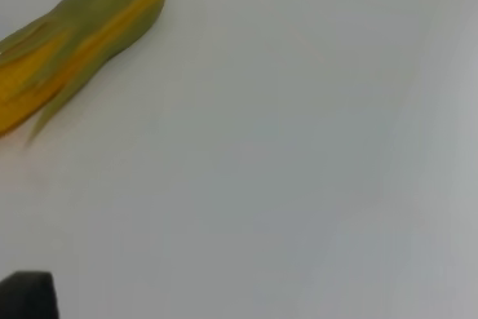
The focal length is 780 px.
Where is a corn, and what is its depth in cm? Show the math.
Position in the image: (47, 60)
Endpoints: (35, 20), (81, 88)
Size in the image = sqrt((81 - 35)^2 + (88 - 20)^2) = 82 px
Real size: about 5.1 cm
Depth = focal length * real size / size in the image = 780 * 5.1 / 82 = 48.5 cm
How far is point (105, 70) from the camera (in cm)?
53.2
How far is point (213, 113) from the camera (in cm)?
50.7
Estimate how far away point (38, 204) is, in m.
0.456
